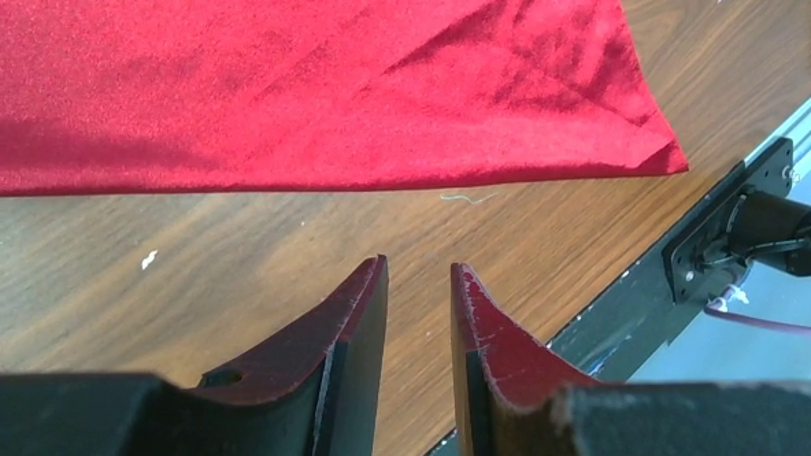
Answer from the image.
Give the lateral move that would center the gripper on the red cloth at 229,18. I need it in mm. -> Looks like 78 mm left.
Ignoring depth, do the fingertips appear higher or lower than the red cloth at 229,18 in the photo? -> The fingertips are lower in the photo.
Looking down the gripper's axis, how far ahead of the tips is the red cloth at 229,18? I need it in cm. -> The red cloth at 229,18 is 11.0 cm ahead.
